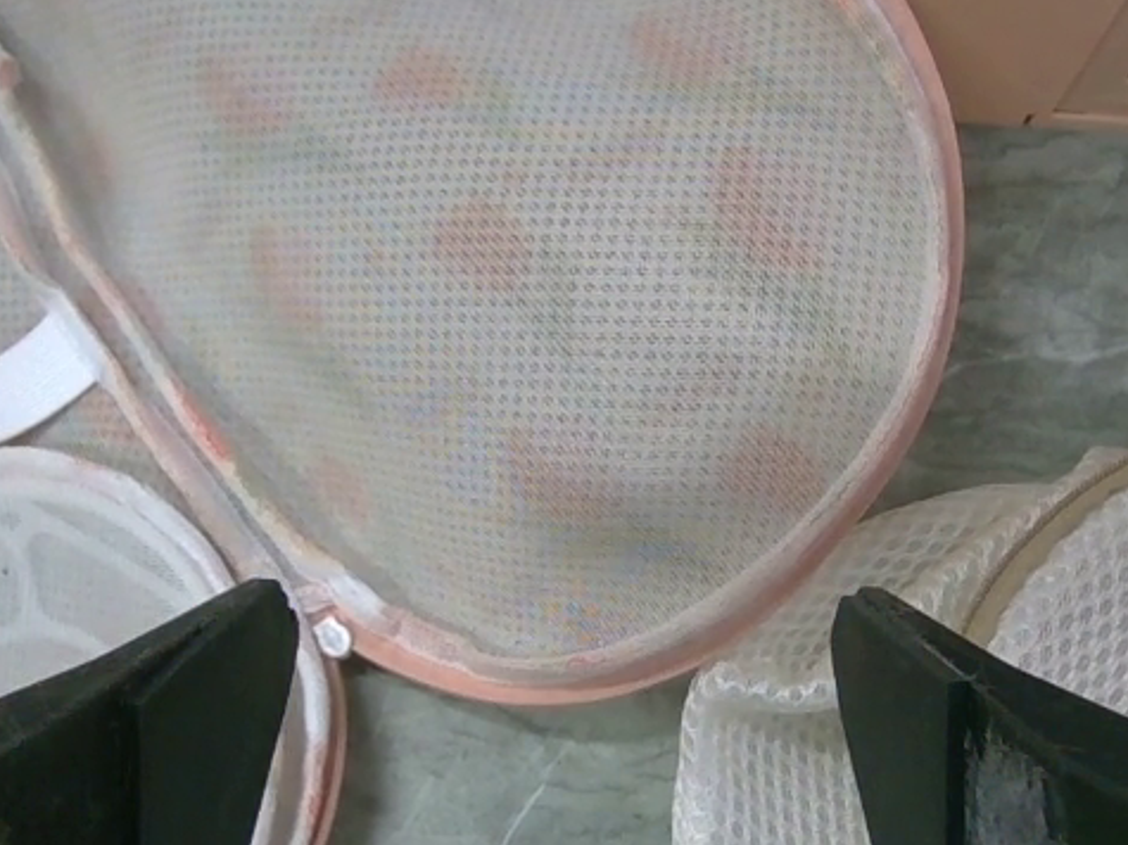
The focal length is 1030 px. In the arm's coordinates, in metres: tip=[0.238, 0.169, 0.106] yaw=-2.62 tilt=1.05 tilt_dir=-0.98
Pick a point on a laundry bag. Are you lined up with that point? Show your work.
Laundry bag: at (347, 257)
Where the gripper would land if lowered vertically: (613, 632)
Offset right in the picture ~ -0.058 m
Offset up in the picture ~ 0.083 m
Picture right, in the arm's axes = (cos(yaw), sin(yaw)) = (cos(-2.62), sin(-2.62)) = (-0.867, -0.498)
Picture up, in the arm's axes = (-sin(yaw), cos(yaw)) = (0.498, -0.867)
Move = offset right * picture right + offset up * picture up = -0.058 * (-0.867, -0.498) + 0.083 * (0.498, -0.867) = (0.092, -0.043) m
New position = tip + move = (0.238, 0.169) + (0.092, -0.043) = (0.330, 0.126) m
Length of the move = sqrt(0.092**2 + (-0.043)**2) = 0.102 m
Lined up (within 0.02 m)? 0.102 >= 0.02, so no
